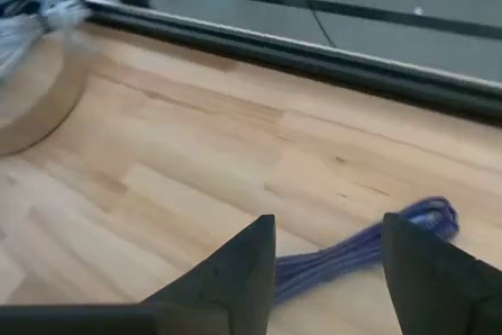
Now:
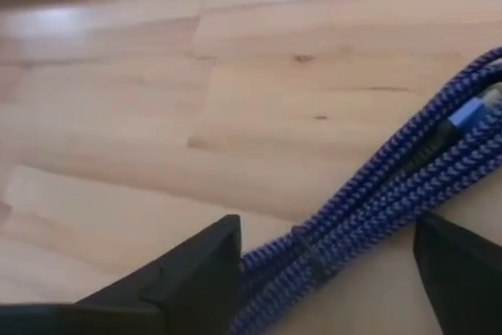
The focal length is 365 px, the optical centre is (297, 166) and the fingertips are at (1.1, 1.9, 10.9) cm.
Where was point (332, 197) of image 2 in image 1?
[344, 240]
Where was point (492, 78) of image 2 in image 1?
[432, 209]
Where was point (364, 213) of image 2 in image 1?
[359, 251]
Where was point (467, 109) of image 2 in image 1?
[419, 218]
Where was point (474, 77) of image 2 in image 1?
[424, 206]
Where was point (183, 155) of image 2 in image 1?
[259, 192]
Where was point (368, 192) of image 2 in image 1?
[362, 243]
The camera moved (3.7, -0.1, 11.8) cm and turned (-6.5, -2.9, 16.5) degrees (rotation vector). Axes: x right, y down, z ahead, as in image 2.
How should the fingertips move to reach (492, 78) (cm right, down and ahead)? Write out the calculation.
Same point in image 1: (432, 209)
Lens distortion: small
With the camera's turn undone = (432, 209) rotated by (6.5, 2.9, -16.5) degrees = (454, 125)
Disparity in y = 125 - 78 = 47 px
Pixels from centre = 125 - 166 = -41 px
Depth = (focal length * move down - pixels from centre * move ahead) / disparity = (365 * (-0.1) - (-41) * 11.8) / 47 = (-36.5 - (-483.8)) / 47 = 447.3 / 47 = 9.5 cm
Right of the camera = (x - centre x) * depth / focal length = (492 - 297) * 9.5 / 365 = 5.1 cm
Down from the camera = (y - centre y) * depth / focal length = (78 - 166) * 9.5 / 365 = -2.3 cm
Offset = (right, down, depth) - fingertips = (5.1, -2.3, 9.5) - (1.1, 1.9, 10.9) = (4.0, -4.2, -1.4) cm
Between the fingers? no
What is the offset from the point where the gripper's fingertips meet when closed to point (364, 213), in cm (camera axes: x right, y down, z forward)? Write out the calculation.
Same point in image 1: (359, 251)
Lens distortion: small, but there's too little parallax to triangulate reliably
Depth: about 10.9 cm
Right of the camera = (x - centre x) * depth / focal length = (364 - 297) * 10.9 / 365 = 2.0 cm
Down from the camera = (y - centre y) * depth / focal length = (213 - 166) * 10.9 / 365 = 1.4 cm
Offset = (right, down, depth) - fingertips = (2.0, 1.4, 10.9) - (1.1, 1.9, 10.9) = (0.9, -0.5, 0.0) cm
Between the fingers? yes
